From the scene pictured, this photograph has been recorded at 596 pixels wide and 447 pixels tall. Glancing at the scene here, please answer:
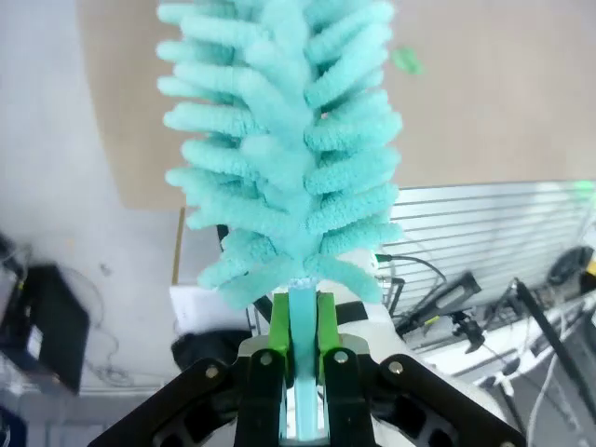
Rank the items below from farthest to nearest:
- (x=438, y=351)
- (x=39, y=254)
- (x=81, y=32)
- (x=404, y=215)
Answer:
(x=39, y=254) → (x=438, y=351) → (x=404, y=215) → (x=81, y=32)

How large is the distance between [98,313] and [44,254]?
0.488m

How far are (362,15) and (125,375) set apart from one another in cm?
264.8

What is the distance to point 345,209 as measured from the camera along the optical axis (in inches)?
3.81

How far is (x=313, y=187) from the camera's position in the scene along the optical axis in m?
0.092

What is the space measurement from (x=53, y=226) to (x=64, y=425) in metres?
1.975

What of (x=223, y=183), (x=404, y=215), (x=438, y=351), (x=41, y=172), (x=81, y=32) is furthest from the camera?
(x=41, y=172)

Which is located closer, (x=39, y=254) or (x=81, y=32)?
(x=81, y=32)

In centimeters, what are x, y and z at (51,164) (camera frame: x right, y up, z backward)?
(-100.4, 29.6, -104.4)

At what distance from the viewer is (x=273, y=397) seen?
3.32 inches

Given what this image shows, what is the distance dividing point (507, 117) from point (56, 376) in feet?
6.162

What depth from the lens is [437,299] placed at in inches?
28.22

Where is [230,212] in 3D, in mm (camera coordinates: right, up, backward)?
(-21, 7, -93)

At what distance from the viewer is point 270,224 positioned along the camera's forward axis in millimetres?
94

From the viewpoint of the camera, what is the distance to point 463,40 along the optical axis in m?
0.214

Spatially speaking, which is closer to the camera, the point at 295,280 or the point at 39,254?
the point at 295,280

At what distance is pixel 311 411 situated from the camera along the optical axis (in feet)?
0.403

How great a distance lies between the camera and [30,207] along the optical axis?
112.3cm

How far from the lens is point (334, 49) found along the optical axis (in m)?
0.079

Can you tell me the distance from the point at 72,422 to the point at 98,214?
2.099 m

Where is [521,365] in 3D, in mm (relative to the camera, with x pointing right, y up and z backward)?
(817, -478, -1027)

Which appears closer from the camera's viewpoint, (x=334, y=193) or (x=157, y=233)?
(x=334, y=193)

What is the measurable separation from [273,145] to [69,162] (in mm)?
1366
